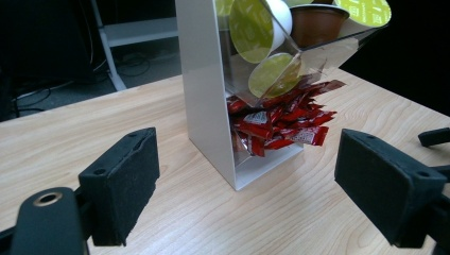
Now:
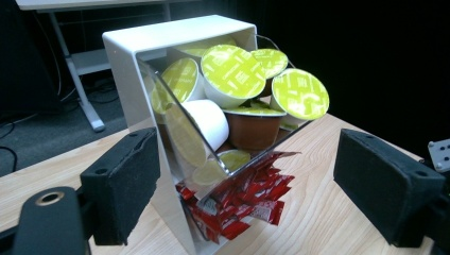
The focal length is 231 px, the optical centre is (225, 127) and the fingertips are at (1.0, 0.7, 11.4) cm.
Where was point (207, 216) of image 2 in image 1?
[256, 125]
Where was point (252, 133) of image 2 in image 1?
[316, 27]
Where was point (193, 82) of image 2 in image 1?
out of view
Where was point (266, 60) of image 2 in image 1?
out of view
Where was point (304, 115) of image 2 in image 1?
[365, 22]
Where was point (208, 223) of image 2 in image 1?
[256, 133]
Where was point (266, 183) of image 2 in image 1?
[309, 113]
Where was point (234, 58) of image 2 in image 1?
out of view
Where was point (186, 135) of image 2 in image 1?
[252, 25]
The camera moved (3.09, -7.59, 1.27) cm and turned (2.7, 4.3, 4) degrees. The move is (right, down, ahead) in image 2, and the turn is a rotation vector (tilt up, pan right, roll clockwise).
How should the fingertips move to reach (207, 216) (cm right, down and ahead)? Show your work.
In image 1: (256, 125)
Lens distortion: small
Without the rotation = (256, 125) rotated by (-2.7, -4.3, -4) degrees = (239, 134)
Parallax in y = 134 − 216 = -82 px
Pixels from centre = 134 − 127 = 7 px
Depth = (focal length × move down − pixels from centre × move ahead) ÷ parallax = (231 × (-7.59) − 7 × 1.27) ÷ (-82) = (-1753.29 − 8.89) ÷ (-82) = -1762.18 ÷ (-82) = 21.5 cm
Right of the camera = (x − centre x) × depth ÷ focal length = (207 − 225) × 21.5 ÷ 231 = -1.7 cm
Down from the camera = (y − centre y) × depth ÷ focal length = (216 − 127) × 21.5 ÷ 231 = 8.3 cm
Offset = (right, down, depth) − fingertips = (-1.7, 8.3, 21.5) − (1.0, 0.7, 11.4) = (-2.7, 7.6, 10.1) cm
Is that point where the fingertips would close? no
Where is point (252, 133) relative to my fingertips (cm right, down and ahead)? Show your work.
In image 1: (316, 27)
Lens distortion: small
Without the rotation = (316, 27) rotated by (-2.7, -4.3, -4) degrees = (289, 37)
Parallax in y = 37 − 133 = -96 px
Pixels from centre = 37 − 127 = -90 px
Depth = (focal length × move down − pixels from centre × move ahead) ÷ parallax = (231 × (-7.59) − (-90) × 1.27) ÷ (-96) = (-1753.29 − (-114.3)) ÷ (-96) = -1638.99 ÷ (-96) = 17.1 cm
Right of the camera = (x − centre x) × depth ÷ focal length = (252 − 225) × 17.1 ÷ 231 = 2.0 cm
Down from the camera = (y − centre y) × depth ÷ focal length = (133 − 127) × 17.1 ÷ 231 = 0.4 cm
Offset = (right, down, depth) − fingertips = (2.0, 0.4, 17.1) − (1.0, 0.7, 11.4) = (1.0, -0.3, 5.7) cm
Is that point where the fingertips would close? no
